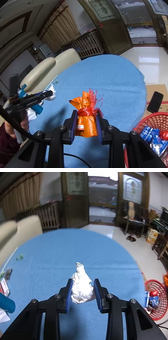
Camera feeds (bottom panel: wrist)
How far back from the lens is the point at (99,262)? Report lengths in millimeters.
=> 378 mm
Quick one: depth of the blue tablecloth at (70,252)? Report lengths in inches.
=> 17.3 in
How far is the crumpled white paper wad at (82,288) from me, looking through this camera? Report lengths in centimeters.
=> 10.5 cm
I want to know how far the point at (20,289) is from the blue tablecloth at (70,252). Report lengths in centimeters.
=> 32.8 cm
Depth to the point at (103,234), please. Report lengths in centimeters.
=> 199.1 cm
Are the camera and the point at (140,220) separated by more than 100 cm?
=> yes
